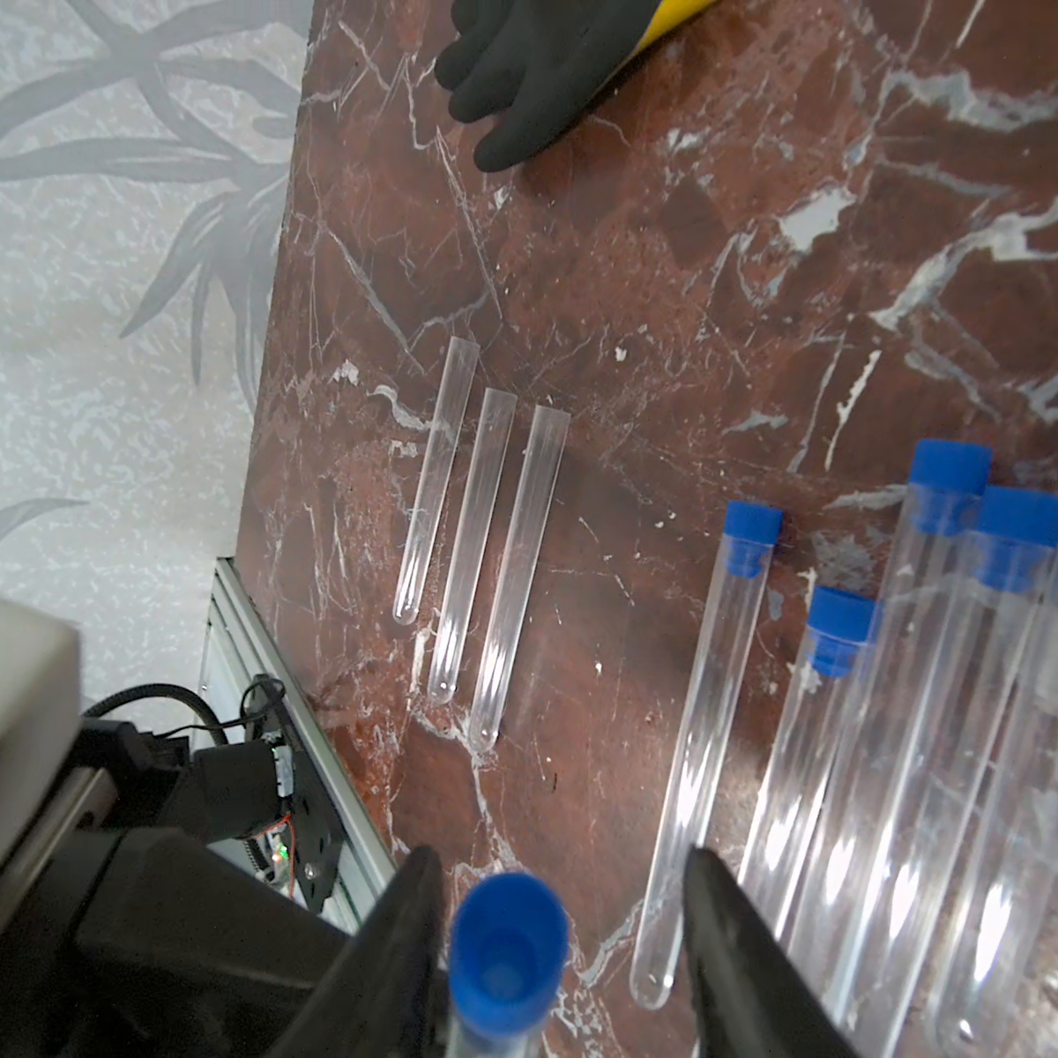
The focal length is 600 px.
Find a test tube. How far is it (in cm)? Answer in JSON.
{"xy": [749, 523], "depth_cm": 17.3}
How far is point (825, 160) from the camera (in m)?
0.174
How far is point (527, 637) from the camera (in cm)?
26.6
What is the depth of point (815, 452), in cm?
17.2
